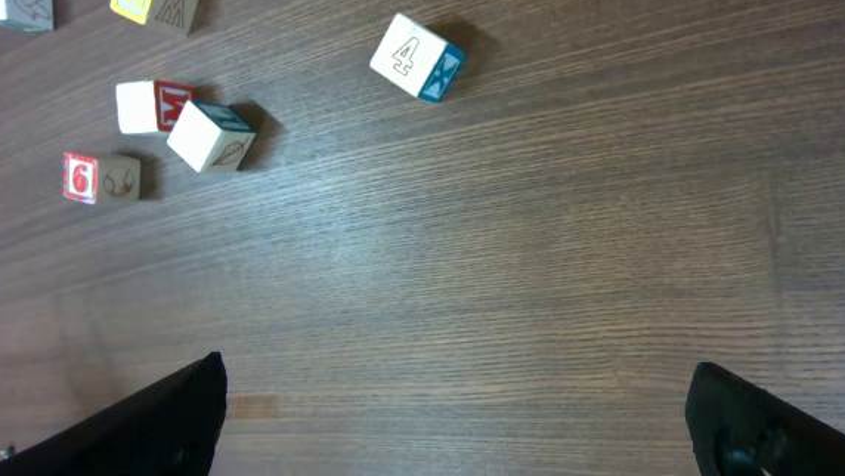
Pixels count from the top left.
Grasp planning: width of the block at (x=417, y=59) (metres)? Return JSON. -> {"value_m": 0.039}
